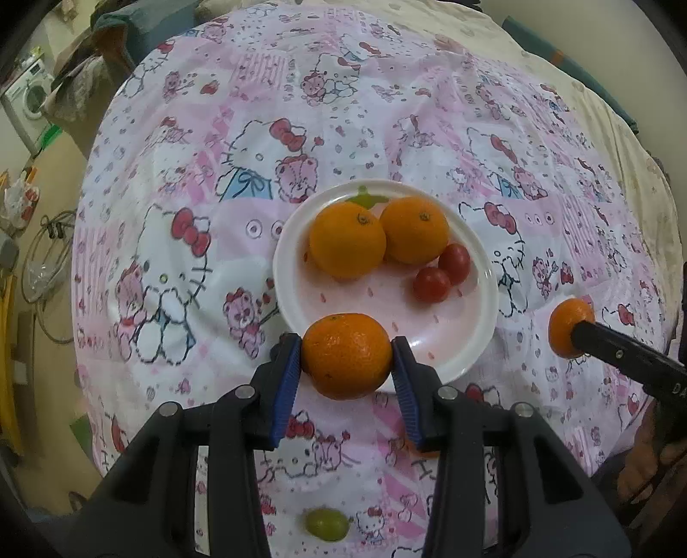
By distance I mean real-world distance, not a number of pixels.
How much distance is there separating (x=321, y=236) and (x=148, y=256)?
14.9cm

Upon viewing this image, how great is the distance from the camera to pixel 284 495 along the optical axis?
0.141 metres

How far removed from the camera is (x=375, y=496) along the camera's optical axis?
0.499 ft

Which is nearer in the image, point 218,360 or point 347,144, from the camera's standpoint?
point 218,360

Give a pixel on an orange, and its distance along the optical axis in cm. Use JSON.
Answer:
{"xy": [346, 365], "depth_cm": 9.9}

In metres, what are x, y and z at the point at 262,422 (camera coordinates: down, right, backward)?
(0.042, -0.024, -0.066)

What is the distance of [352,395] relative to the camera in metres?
0.103

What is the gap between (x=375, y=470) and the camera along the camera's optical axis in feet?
0.539

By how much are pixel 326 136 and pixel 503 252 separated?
234 millimetres

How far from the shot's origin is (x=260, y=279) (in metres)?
0.201

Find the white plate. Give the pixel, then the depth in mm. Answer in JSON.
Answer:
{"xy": [284, 275], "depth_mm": 194}

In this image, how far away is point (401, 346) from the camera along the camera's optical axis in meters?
0.103

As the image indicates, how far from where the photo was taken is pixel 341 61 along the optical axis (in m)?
0.327

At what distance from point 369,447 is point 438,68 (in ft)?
1.904

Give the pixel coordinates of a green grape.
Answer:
(326, 524)

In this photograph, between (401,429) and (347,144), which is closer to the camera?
(401,429)

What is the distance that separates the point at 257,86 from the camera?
0.296 metres

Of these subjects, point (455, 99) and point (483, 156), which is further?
point (455, 99)

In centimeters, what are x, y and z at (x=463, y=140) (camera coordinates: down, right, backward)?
(-19.6, 17.1, -32.0)

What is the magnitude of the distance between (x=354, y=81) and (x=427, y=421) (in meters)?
0.423
